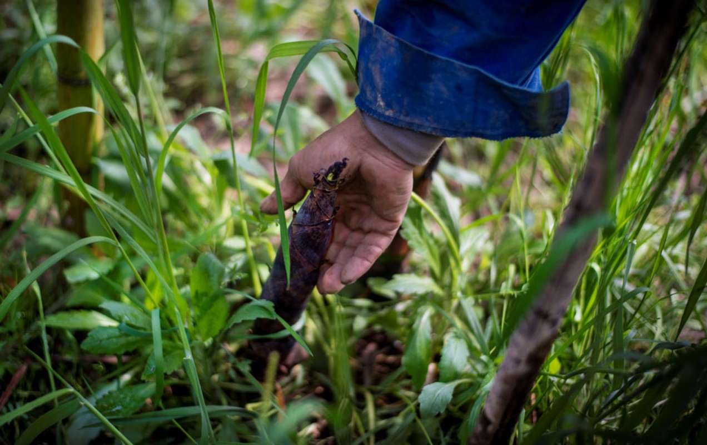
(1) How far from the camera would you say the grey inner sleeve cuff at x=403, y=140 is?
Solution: 56.1 centimetres.
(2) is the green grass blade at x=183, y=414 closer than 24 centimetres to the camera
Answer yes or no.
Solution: No.
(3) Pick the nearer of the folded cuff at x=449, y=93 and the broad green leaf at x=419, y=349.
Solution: The folded cuff.
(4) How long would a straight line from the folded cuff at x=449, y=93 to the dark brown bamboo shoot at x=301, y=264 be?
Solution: 18.3 centimetres.
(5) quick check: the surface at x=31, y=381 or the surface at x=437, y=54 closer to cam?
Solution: The surface at x=437, y=54.
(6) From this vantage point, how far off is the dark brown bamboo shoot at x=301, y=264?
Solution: 60.4 centimetres.
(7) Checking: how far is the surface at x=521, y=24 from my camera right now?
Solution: 53.0 centimetres.
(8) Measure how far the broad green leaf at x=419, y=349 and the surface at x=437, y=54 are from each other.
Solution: 25.5 centimetres.
